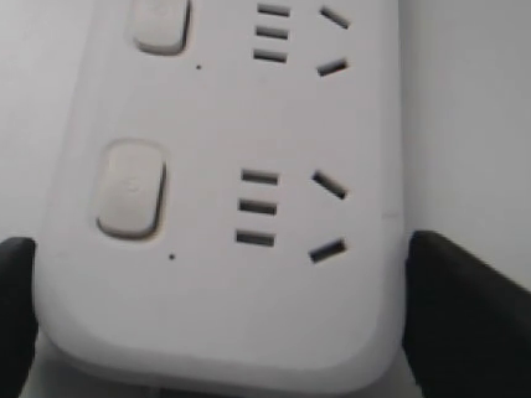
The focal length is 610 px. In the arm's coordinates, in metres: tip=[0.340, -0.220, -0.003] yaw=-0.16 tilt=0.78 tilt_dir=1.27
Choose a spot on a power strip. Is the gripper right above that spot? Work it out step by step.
Power strip: pixel (221, 256)
Where the gripper would land: (223, 303)
Gap right in the image: about -0.002 m
Gap up in the image: about 0.007 m
Image right, in the arm's axes = (cos(yaw), sin(yaw)) = (cos(-0.16), sin(-0.16)) = (0.987, -0.159)
Image up, in the arm's axes = (-sin(yaw), cos(yaw)) = (0.159, 0.987)
Move = gap right * image right + gap up * image up = -0.002 * (0.987, -0.159) + 0.007 * (0.159, 0.987) = (-0.001, 0.007) m
New position = tip + move = (0.340, -0.220) + (-0.001, 0.007) = (0.339, -0.213) m
Length of the move = sqrt((-0.001)^2 + 0.007^2) = 0.007 m
Lined up (within 0.02 m)? 0.007 < 0.02, so yes
